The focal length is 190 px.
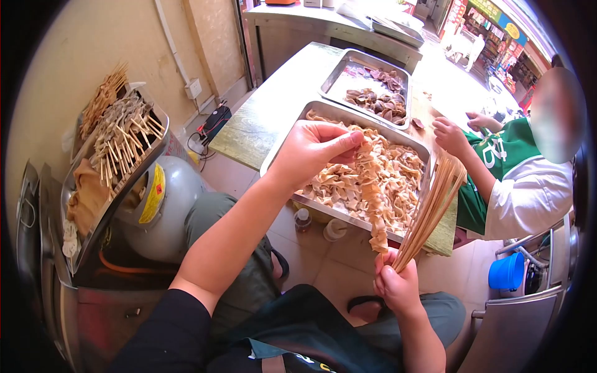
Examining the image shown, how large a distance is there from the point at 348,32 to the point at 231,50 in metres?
0.704

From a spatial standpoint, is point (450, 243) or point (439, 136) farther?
point (439, 136)

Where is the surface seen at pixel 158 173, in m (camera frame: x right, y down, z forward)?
(-0.311, -0.022, 0.350)

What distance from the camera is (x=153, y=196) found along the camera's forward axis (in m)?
0.327

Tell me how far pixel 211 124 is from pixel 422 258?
1.402 meters

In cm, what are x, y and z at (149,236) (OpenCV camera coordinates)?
(-34.7, 12.6, 34.1)

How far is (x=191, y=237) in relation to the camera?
343 millimetres

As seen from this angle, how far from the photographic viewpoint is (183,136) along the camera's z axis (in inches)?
33.87

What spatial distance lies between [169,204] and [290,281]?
0.634m

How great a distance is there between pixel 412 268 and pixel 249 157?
384 mm

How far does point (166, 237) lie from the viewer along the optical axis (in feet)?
1.153

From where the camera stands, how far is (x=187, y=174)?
454mm

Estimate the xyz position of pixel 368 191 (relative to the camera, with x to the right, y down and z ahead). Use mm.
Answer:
(102, 12, 255)

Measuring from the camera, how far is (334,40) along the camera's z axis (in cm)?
73.7

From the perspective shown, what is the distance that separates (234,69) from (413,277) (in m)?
1.340

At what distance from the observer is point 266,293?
39.1 cm

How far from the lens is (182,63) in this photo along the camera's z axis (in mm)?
701

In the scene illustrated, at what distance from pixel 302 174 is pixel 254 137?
0.756 ft

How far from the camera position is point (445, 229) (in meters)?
0.349
